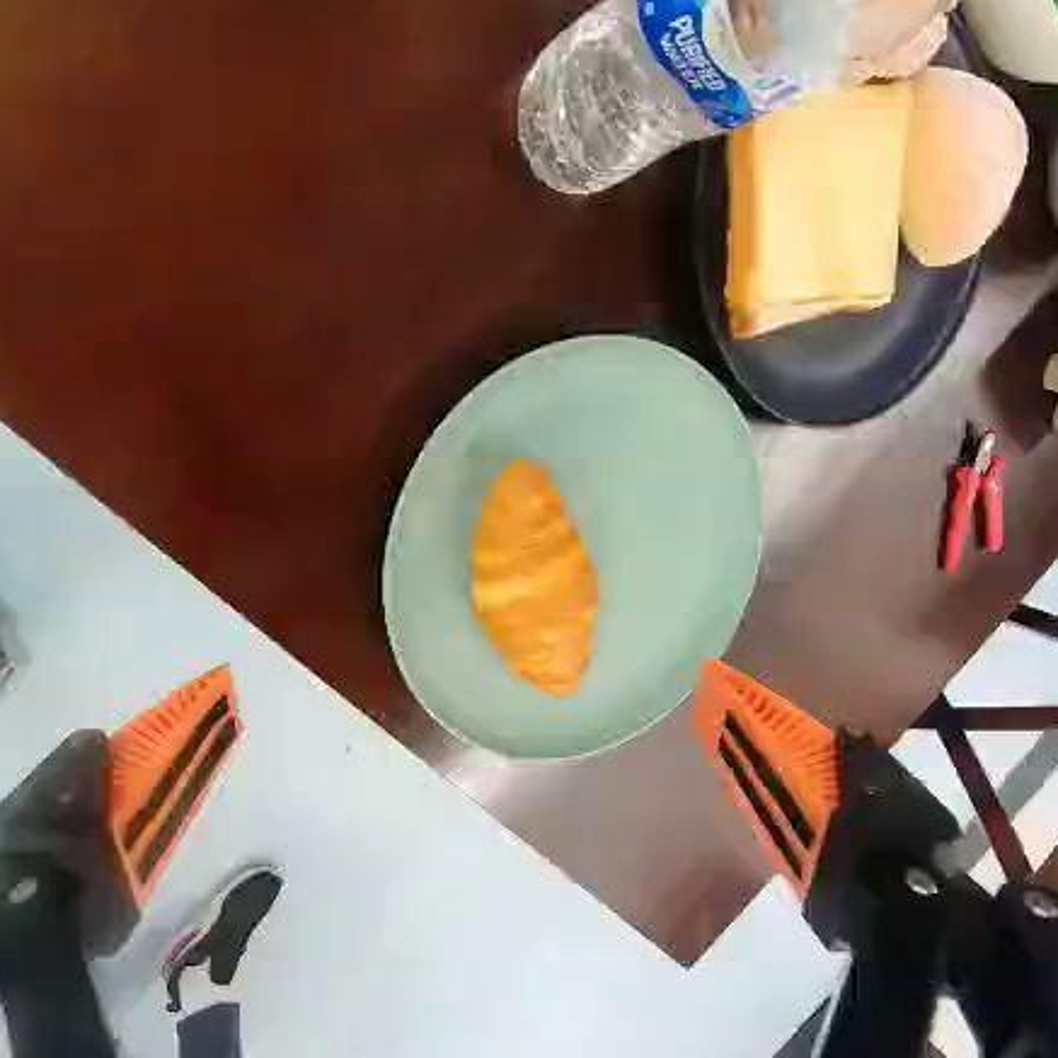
Splitting the image down the middle and listing items per half, on which half's list, left or right, does the red-handled pliers @ (979, 475) appear? right
Suppose two grippers wait at opposite side edges of the image. Which one, right or left, has the shorter reach to the red-handled pliers @ (979, 475)? right
Relative to the dark plate @ (843, 366), is steering to the right a move away from or toward it? toward
Is it correct to say that the croissant @ (531, 570) sits farther from the camera than the red-handled pliers @ (979, 475)? no
If the camera pans steadily, which direction, right or left, makes the dark plate @ (843, 366) drop out of view soonest? left
